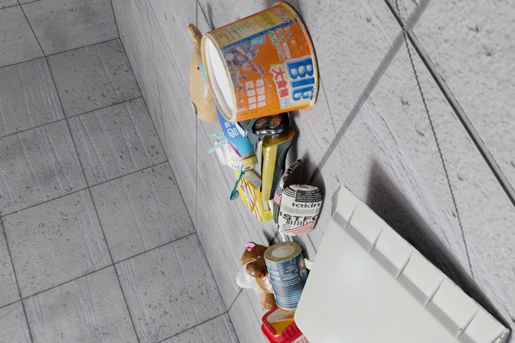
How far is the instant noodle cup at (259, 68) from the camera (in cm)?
62.6
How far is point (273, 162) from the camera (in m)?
0.715
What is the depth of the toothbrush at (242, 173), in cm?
100.2
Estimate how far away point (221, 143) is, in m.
0.969
